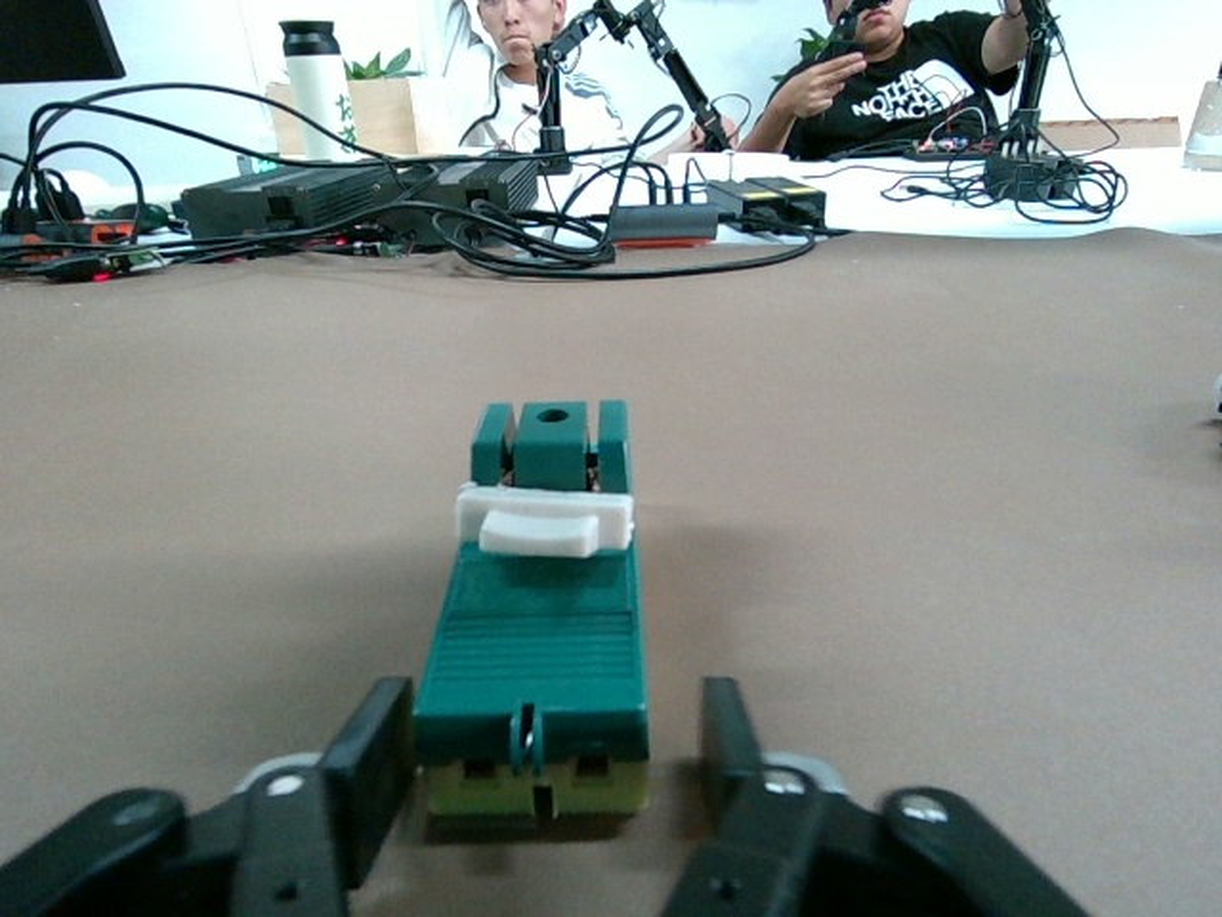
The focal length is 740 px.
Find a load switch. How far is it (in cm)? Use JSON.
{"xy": [537, 640], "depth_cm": 14.6}
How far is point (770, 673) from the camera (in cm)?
18.0
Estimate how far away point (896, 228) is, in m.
0.65
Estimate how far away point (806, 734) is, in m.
0.16
